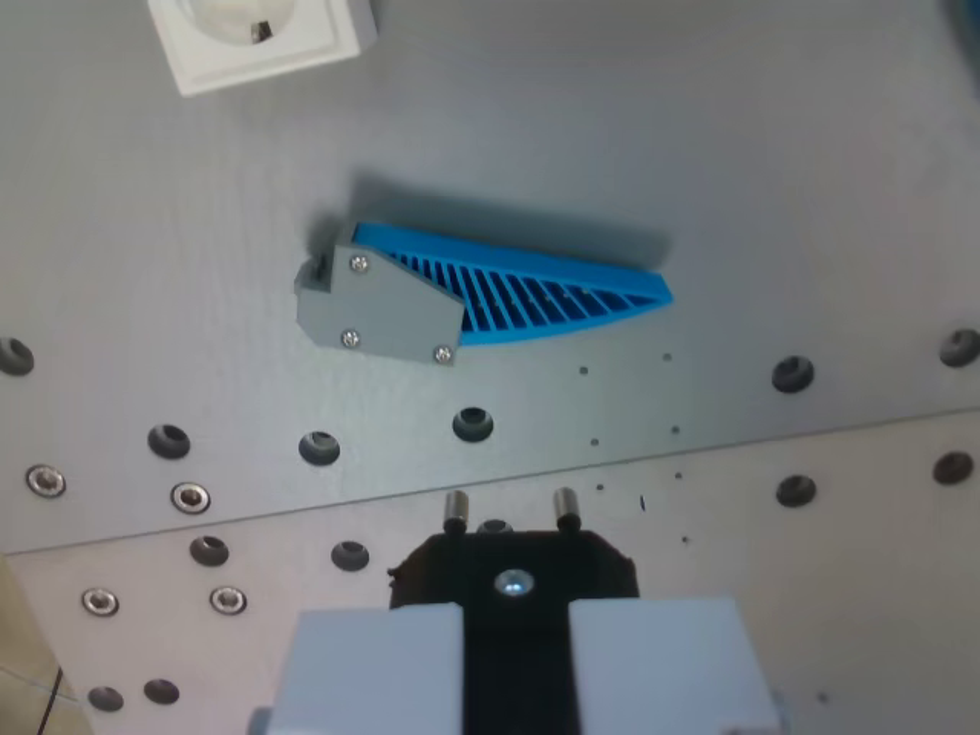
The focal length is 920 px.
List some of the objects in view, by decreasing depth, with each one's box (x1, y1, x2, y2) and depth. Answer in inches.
blue ribbed plastic finger: [352, 224, 672, 345]; 14.1 in
white power socket: [149, 0, 377, 96]; 11.6 in

